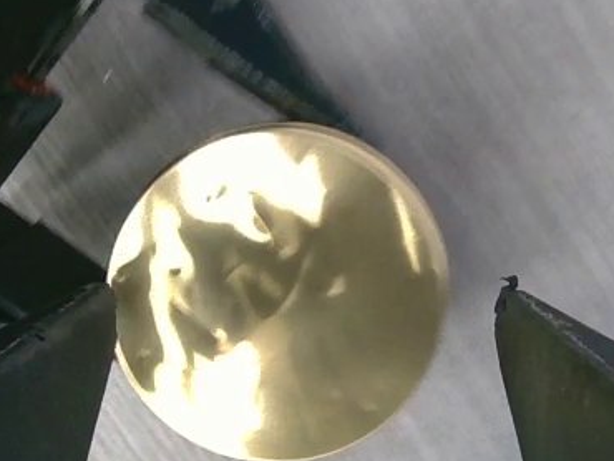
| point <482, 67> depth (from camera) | 8 inches. |
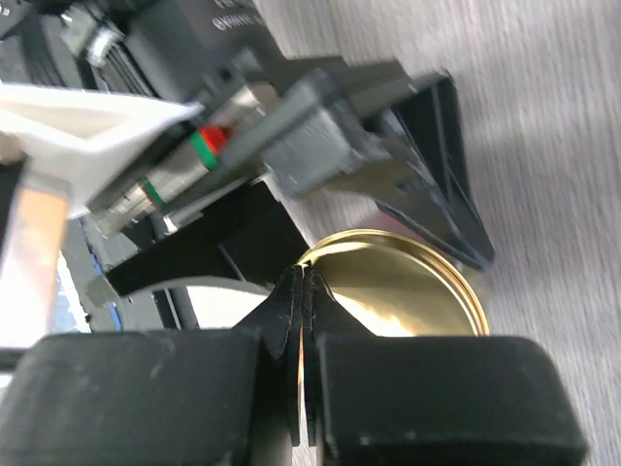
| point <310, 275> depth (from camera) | 5 inches. |
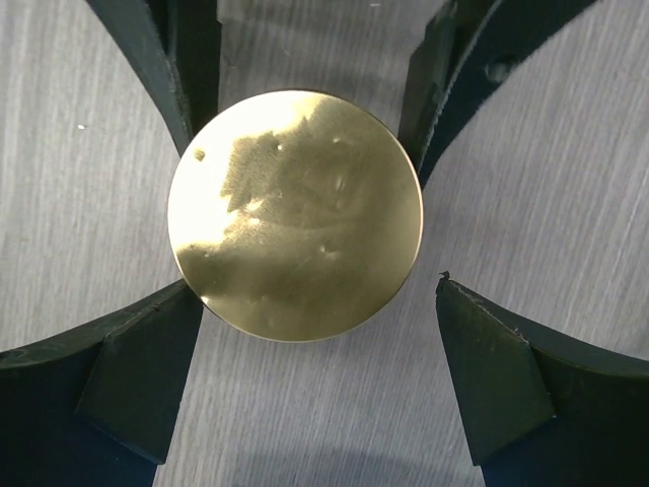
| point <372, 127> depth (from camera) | 5 inches. |
